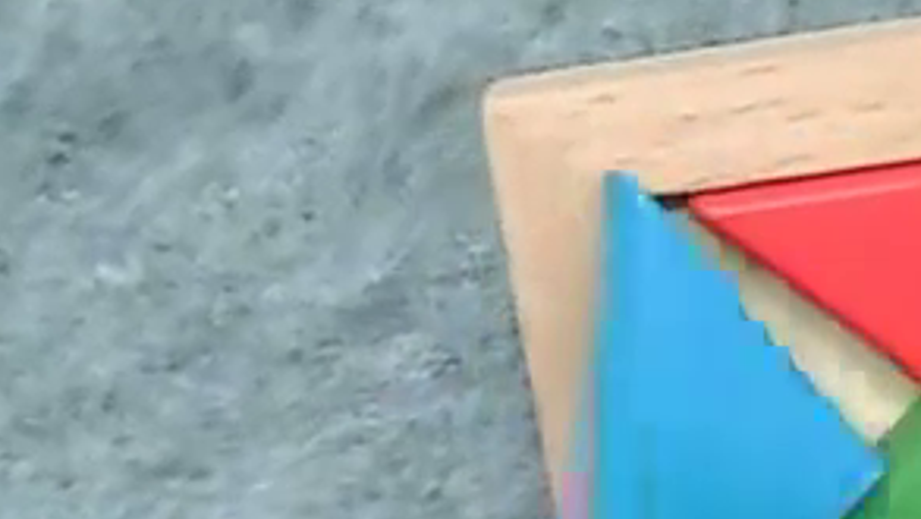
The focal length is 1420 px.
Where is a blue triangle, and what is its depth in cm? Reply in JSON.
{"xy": [724, 460], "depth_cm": 11.8}
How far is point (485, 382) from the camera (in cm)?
13.1
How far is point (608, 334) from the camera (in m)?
0.12
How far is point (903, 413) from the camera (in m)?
0.13
